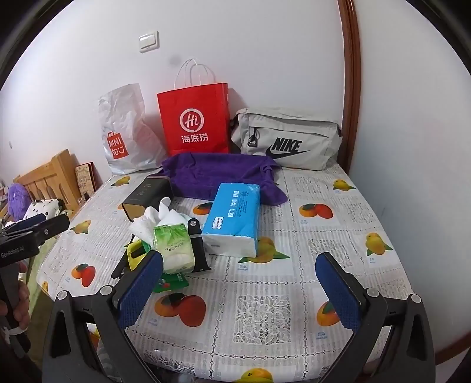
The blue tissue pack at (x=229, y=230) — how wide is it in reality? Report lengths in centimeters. 8.8
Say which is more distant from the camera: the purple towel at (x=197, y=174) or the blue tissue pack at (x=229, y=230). purple towel
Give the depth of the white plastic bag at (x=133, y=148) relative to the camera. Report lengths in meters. 0.525
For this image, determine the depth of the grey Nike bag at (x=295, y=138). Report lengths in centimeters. 52.5
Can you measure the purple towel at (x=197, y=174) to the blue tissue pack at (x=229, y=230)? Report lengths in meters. 0.317
